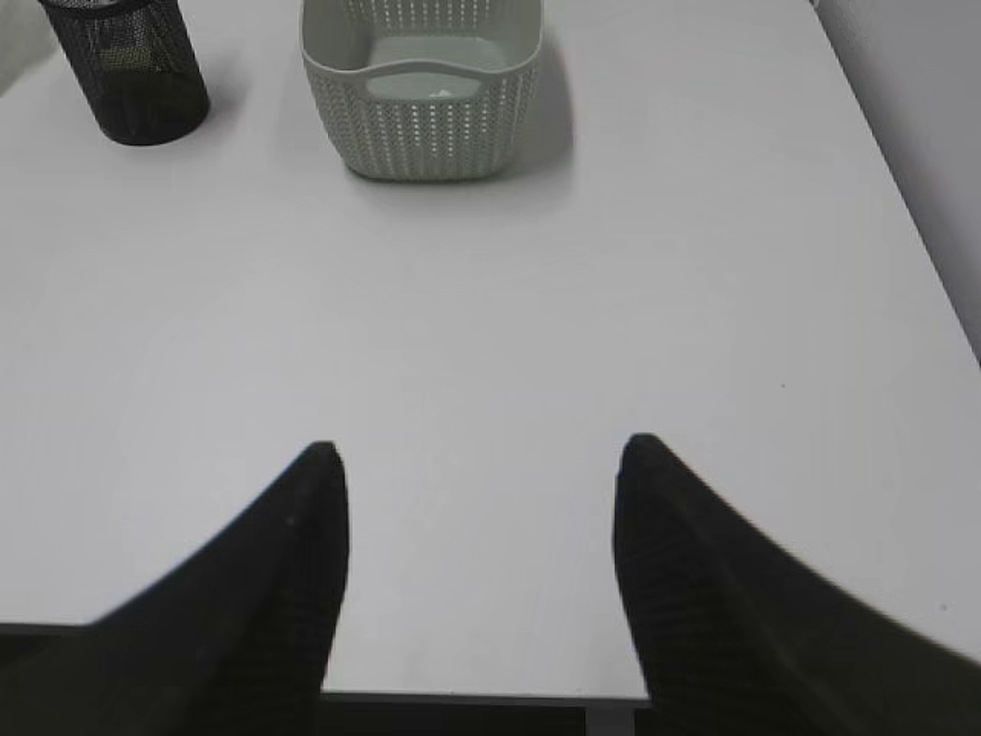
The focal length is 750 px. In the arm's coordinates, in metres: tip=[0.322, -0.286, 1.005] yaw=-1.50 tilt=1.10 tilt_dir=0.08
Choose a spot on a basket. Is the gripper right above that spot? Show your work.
Basket: pixel (462, 72)
Going straight down, the gripper lands: below the image
Gap right in the image ≈ -0.008 m
Gap up in the image ≈ 0.334 m
Image right, in the arm's axes = (cos(yaw), sin(yaw)) = (cos(-1.50), sin(-1.50)) = (0.071, -0.997)
Image up, in the arm's axes = (-sin(yaw), cos(yaw)) = (0.997, 0.071)
Move = gap right * image right + gap up * image up = -0.008 * (0.071, -0.997) + 0.334 * (0.997, 0.071) = (0.332, 0.032) m
Goal = tip + move = (0.322, -0.286) + (0.332, 0.032) = (0.654, -0.254) m
Distance to move = sqrt(0.332^2 + 0.032^2) = 0.334 m
Lined up (within 0.02 m)? 0.334 >= 0.02, so no
